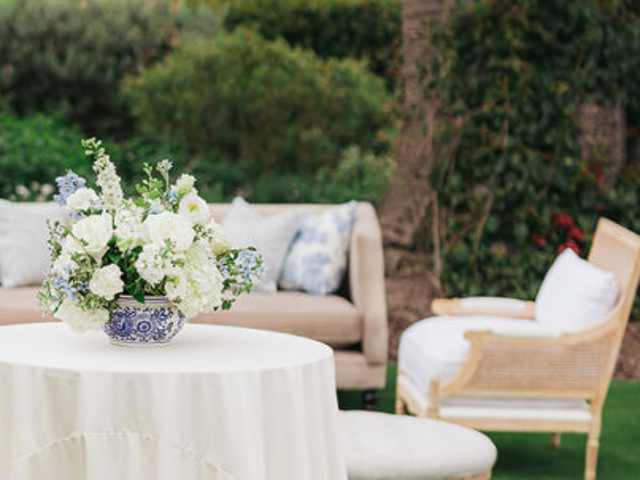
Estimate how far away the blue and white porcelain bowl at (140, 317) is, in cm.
317.2
